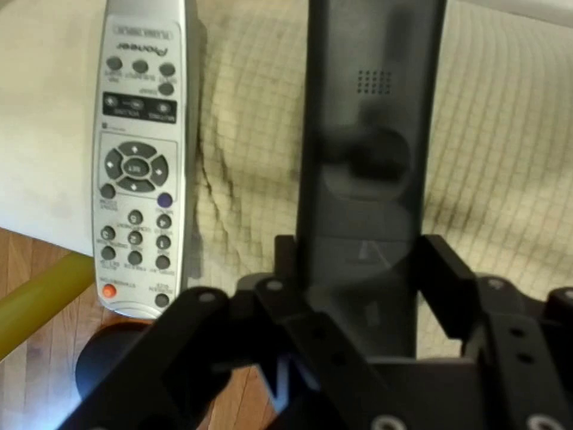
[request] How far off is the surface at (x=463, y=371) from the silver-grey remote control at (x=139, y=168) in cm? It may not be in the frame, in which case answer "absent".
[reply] 16.0 centimeters
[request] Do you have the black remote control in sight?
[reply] yes
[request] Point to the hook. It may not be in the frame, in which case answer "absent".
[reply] absent
